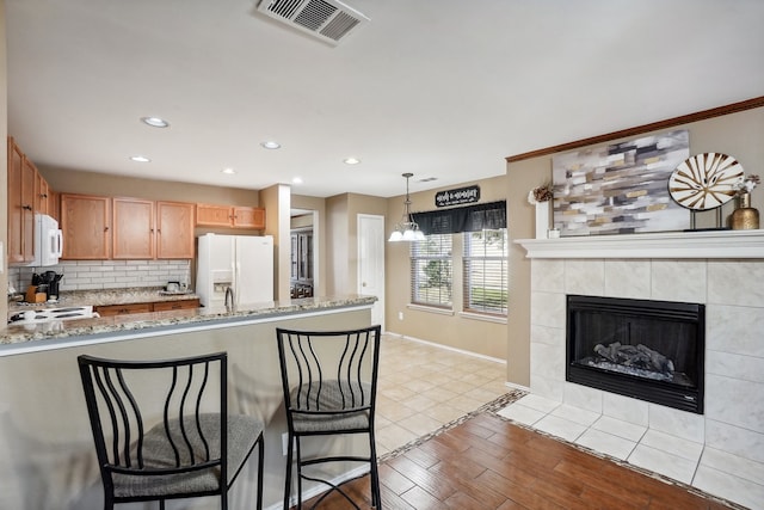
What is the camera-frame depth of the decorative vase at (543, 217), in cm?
344.3
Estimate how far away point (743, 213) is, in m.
2.404
